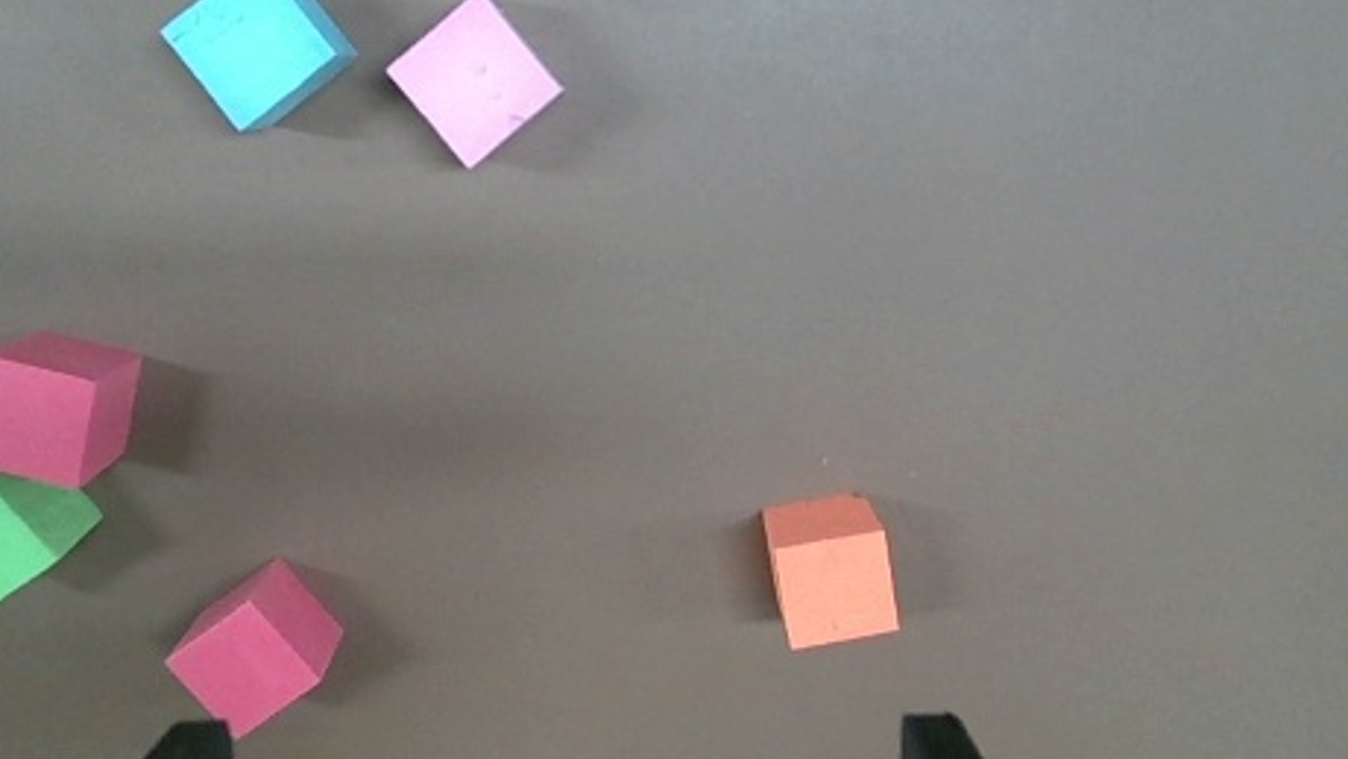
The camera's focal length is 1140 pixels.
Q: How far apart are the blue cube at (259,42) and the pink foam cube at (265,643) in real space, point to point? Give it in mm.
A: About 310 millimetres
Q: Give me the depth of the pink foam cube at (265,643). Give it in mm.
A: About 598 millimetres
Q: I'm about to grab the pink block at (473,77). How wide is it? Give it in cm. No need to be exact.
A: About 6 centimetres
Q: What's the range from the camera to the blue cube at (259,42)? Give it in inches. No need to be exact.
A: About 21 inches
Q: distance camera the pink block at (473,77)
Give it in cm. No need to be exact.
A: About 54 centimetres
